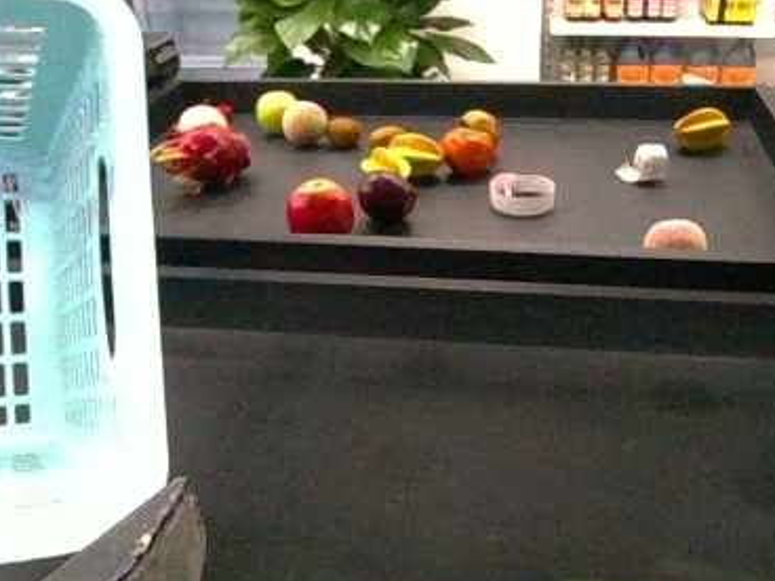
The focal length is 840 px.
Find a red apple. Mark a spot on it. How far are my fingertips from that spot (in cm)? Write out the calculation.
Where the fingertips would meet: at (519, 499), depth ≈ 10.0 cm
Red apple: at (319, 205), depth ≈ 113.6 cm
Ahead = object depth − fingertip depth = 113.6 − 10.0 = 103.6 cm
Right of the fingertips ≈ -19.0 cm
Down from the fingertips ≈ -16.5 cm
Distance = √(ahead² + right² + down²) = √(103.6² + (-19.0)² + (-16.5)²) = 106.6 cm
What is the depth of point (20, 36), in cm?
42.0
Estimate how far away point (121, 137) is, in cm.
40.6
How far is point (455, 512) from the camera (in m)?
0.715
